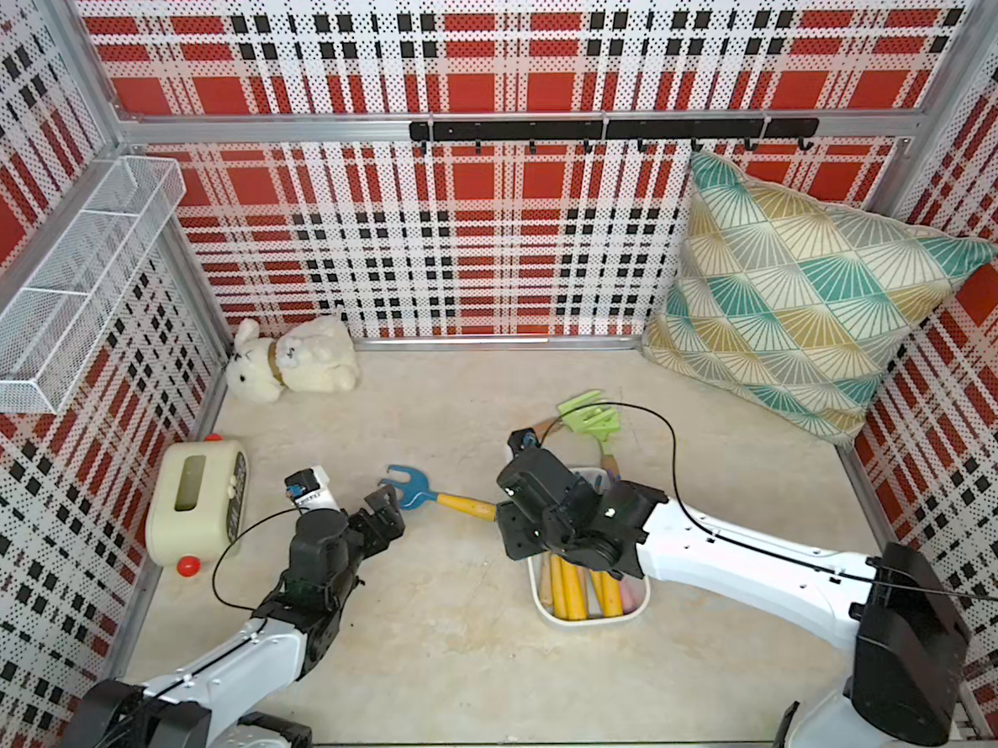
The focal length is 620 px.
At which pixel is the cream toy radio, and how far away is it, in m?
(196, 511), 0.889 m
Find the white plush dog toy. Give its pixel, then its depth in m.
(319, 354), 1.067 m
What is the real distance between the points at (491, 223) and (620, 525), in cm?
68.0
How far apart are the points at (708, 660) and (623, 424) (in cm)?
41.0
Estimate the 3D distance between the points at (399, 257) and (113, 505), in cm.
62.0
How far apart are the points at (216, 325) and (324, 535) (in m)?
0.71
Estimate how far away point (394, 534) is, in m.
0.82
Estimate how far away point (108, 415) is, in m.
0.91
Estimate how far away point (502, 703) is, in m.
0.81
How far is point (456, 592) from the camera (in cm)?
91.7
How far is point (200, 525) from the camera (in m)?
0.89
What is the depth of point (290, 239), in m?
1.10
